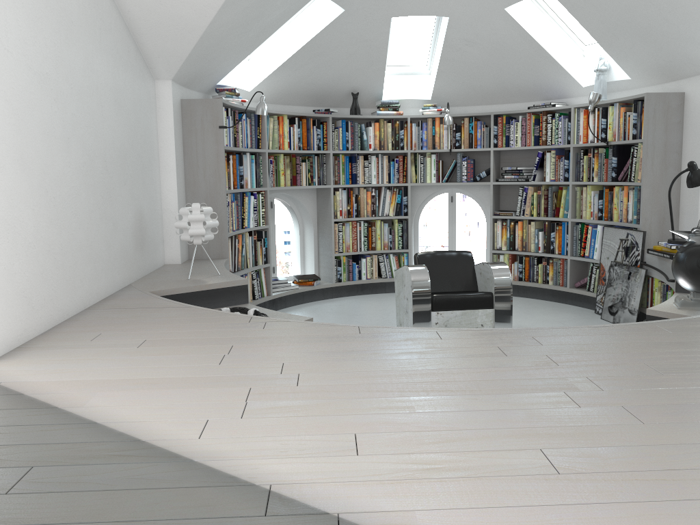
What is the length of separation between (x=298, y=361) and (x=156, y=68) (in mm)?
3212

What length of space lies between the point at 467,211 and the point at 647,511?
103 feet

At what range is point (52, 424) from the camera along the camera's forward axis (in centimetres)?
178

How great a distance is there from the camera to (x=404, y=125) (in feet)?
22.9

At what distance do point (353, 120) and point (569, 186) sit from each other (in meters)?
2.52

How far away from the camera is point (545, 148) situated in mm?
6519

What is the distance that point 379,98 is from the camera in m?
7.05

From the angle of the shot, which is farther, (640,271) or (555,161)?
(555,161)

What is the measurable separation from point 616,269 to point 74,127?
4.66 metres

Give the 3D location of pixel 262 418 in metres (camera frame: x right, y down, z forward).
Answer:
(-0.26, 0.51, 1.79)

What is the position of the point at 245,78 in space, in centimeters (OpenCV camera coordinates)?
(-105, -165, 605)

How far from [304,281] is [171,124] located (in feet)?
8.13

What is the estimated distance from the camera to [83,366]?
232cm

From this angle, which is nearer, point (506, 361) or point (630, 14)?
point (506, 361)

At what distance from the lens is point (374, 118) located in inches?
274

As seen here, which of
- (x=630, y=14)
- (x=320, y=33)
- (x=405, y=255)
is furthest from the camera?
(x=405, y=255)

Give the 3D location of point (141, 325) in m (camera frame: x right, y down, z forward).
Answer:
(-1.01, 0.39, 2.95)

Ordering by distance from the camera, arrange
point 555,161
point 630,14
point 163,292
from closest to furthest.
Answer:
1. point 163,292
2. point 630,14
3. point 555,161

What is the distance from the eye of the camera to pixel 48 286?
2898mm

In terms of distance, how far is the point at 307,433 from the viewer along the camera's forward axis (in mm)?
1680

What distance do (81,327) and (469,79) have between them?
5.14 m

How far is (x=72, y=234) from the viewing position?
3.18 meters

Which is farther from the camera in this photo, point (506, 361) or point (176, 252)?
point (176, 252)
